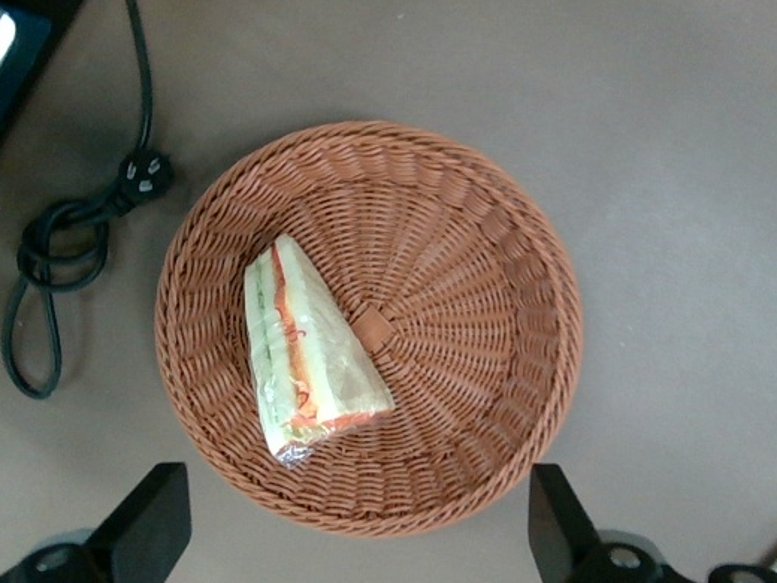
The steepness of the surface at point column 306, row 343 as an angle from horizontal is 47°.
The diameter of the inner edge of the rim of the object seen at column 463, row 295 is 10.7 in.
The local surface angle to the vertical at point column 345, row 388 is 8°.
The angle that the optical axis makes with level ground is 78°.
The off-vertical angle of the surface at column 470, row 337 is 82°.
